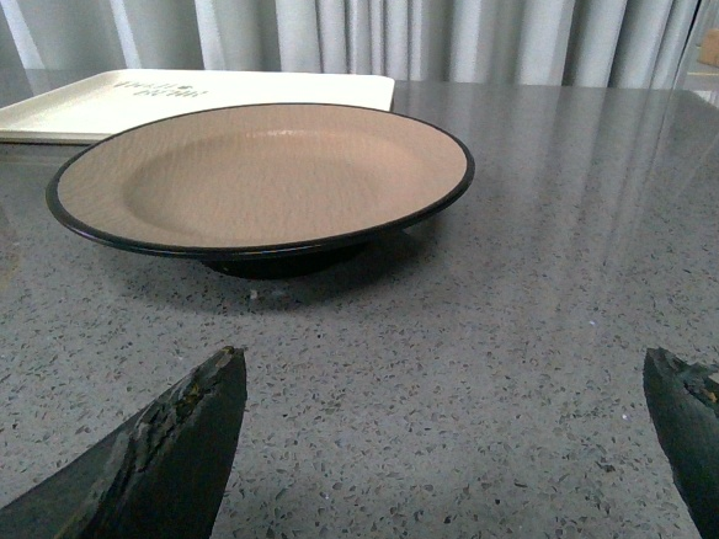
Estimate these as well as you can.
the plate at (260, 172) forward separation from the gripper tips along the gripper's axis (cm): 22.9
the plate horizontal side vs hand: left
